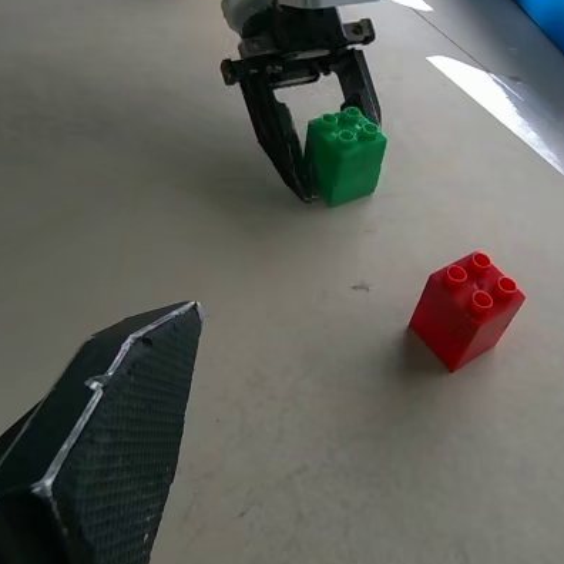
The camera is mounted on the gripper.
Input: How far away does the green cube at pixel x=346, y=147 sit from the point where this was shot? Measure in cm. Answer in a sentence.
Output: The green cube at pixel x=346, y=147 sits about 26.6 cm away.
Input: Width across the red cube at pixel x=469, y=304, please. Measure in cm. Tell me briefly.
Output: 4.3 cm, roughly.
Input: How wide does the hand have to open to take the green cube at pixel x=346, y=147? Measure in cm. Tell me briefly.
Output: About 3.8 cm, judging by the image.
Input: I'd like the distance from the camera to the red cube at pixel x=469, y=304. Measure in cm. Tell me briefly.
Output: Roughly 21.6 cm.
